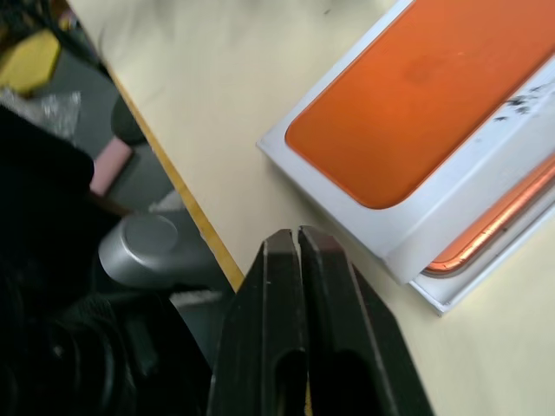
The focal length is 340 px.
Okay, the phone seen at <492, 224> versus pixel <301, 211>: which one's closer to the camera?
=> The phone seen at <492, 224>, by the look of it.
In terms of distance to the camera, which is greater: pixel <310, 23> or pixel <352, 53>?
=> The more distant is pixel <310, 23>.
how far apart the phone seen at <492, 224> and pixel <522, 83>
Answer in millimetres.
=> Approximately 44 mm.
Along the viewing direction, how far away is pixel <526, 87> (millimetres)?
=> I'd say 101 mm.
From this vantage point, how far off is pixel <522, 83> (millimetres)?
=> The camera is 103 mm from pixel <522, 83>.
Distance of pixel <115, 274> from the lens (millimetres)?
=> The depth is 361 mm.
